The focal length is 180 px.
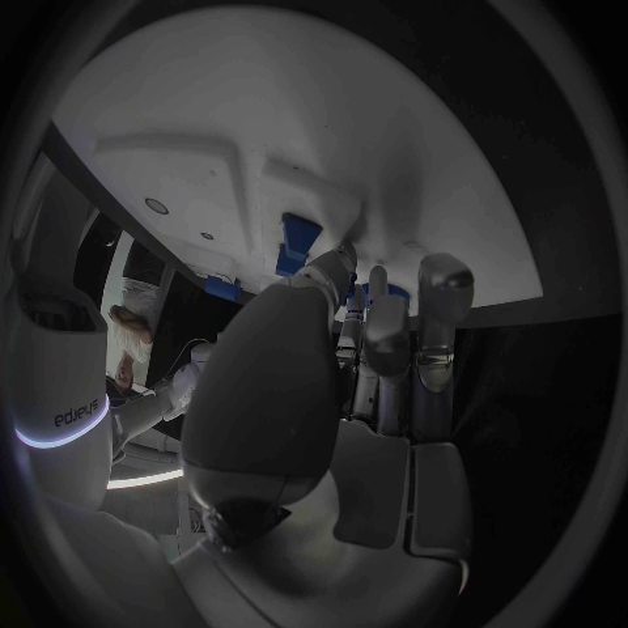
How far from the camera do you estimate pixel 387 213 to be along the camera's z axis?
9.0cm

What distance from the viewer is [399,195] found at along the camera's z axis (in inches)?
2.96

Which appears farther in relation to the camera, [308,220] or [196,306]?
[196,306]

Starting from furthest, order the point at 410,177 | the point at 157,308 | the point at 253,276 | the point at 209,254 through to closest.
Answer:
the point at 157,308
the point at 253,276
the point at 209,254
the point at 410,177

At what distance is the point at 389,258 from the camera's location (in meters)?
0.131

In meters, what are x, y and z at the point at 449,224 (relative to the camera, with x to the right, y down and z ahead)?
(0.073, -0.041, 0.078)

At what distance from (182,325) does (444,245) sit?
4.488 ft

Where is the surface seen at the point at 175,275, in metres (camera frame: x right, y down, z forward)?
(-1.035, -0.239, 1.052)

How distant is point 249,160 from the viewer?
0.073 metres

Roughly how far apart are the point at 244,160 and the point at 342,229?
62 millimetres

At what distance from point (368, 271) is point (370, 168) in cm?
9.7

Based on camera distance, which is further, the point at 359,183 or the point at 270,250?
the point at 270,250

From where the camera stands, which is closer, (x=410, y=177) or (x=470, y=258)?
(x=410, y=177)

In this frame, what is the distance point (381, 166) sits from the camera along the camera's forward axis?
65mm

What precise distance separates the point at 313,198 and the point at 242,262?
16.4 centimetres

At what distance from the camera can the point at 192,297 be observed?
1.029 m

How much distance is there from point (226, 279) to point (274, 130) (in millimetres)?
193

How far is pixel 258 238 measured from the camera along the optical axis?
14.9 centimetres

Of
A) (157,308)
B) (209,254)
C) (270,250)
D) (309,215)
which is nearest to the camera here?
(309,215)

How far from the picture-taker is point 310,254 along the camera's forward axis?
0.456ft

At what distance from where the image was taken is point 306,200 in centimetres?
8.3

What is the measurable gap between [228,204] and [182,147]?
0.134 feet

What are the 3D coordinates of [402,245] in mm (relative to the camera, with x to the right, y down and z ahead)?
(58, -39, 111)
